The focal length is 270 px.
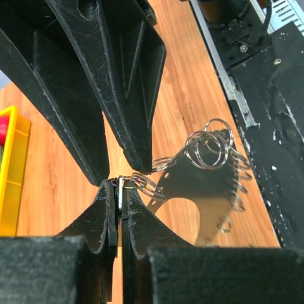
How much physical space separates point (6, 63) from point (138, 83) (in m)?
0.070

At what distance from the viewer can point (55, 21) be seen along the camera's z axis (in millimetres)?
139

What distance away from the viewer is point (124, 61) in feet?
0.470

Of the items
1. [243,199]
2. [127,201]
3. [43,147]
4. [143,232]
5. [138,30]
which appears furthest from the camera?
[43,147]

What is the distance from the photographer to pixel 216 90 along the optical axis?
1.413 ft

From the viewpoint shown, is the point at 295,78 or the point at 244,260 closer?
the point at 244,260

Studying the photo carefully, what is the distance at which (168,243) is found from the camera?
7.7 cm

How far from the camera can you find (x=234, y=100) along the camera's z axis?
410 mm

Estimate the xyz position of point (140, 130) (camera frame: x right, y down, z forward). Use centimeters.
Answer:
(-0.6, -1.1, 14.0)

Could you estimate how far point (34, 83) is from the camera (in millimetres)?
131

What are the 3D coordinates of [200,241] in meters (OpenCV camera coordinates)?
(0.064, 0.121, 0.378)

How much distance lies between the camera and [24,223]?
21.64 inches

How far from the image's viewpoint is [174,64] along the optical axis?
1.608 feet

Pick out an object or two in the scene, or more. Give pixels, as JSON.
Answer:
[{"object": "hoop", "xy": [231, 146]}]

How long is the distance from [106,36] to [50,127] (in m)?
0.542

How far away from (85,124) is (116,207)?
5.9 cm

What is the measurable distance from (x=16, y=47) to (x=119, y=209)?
0.090 m

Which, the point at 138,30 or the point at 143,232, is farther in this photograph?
the point at 138,30
